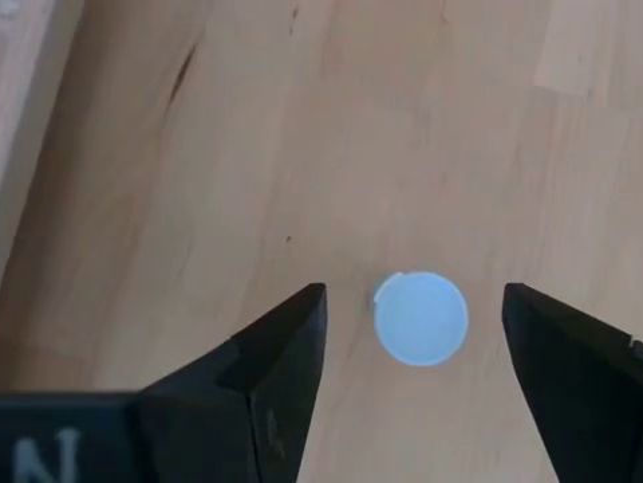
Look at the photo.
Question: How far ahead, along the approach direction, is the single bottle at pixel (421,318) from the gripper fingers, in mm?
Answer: Approx. 7 mm.

